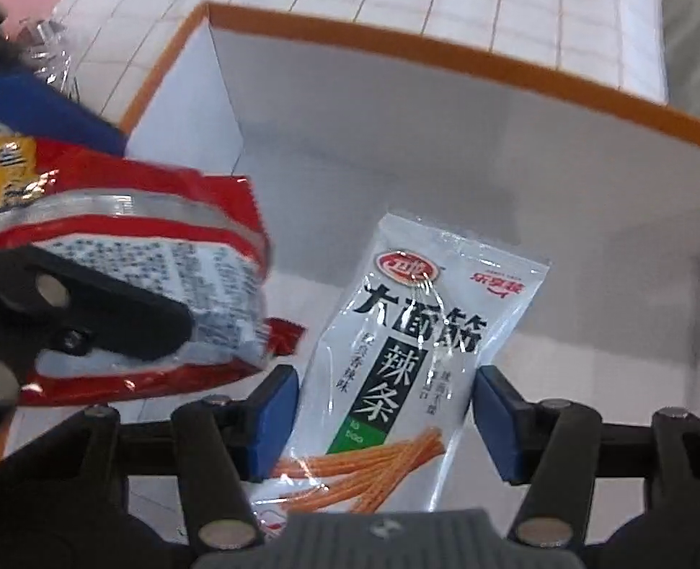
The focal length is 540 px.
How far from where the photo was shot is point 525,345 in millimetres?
279

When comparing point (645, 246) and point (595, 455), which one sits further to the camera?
point (645, 246)

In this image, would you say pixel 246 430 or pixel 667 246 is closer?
pixel 246 430

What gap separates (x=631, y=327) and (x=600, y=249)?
49mm

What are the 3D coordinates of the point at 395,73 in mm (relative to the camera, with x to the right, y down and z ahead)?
(20, -95, 231)

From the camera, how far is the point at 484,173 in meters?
0.286

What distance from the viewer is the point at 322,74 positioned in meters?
0.246

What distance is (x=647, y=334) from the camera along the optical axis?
0.902 ft

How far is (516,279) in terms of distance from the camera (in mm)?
172

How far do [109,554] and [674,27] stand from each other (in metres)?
0.631

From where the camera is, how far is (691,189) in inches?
9.23

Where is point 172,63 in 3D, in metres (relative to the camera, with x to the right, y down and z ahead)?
(-0.078, -0.093, 0.210)

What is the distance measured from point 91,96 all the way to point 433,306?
318mm

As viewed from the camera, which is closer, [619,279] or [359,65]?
[359,65]

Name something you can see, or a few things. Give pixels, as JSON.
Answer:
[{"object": "white packet", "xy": [418, 342]}]

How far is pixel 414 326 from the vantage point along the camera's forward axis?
16.4cm

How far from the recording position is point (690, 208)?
248 millimetres

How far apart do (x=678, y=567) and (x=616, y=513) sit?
0.241m
